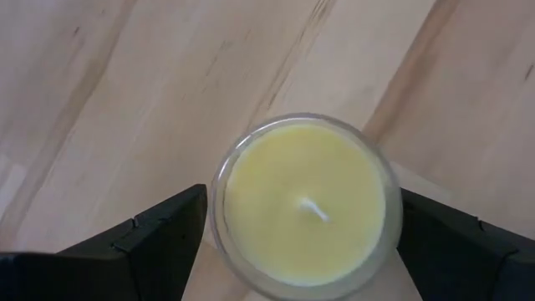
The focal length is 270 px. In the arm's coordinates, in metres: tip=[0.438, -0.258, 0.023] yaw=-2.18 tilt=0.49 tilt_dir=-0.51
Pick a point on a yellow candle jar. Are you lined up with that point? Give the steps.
Yellow candle jar: at (305, 212)
Where the gripper would land: (294, 199)
Error right in the picture ≈ 0.002 m
Error up in the picture ≈ -0.002 m
Picture right, in the arm's axes = (cos(yaw), sin(yaw)) = (cos(-2.18), sin(-2.18)) = (-0.572, -0.820)
Picture up, in the arm's axes = (-sin(yaw), cos(yaw)) = (0.820, -0.572)
Move = error right × picture right + error up × picture up = 0.002 × (-0.572, -0.820) + (-0.002) × (0.820, -0.572) = (-0.003, 0.000) m
Target = tip + move = (0.438, -0.258) + (-0.003, 0.000) = (0.435, -0.258) m
Length of the move = √((-0.003)² + 0.000²) = 0.003 m
Lined up (within 0.02 m)? 0.003 < 0.02, so yes
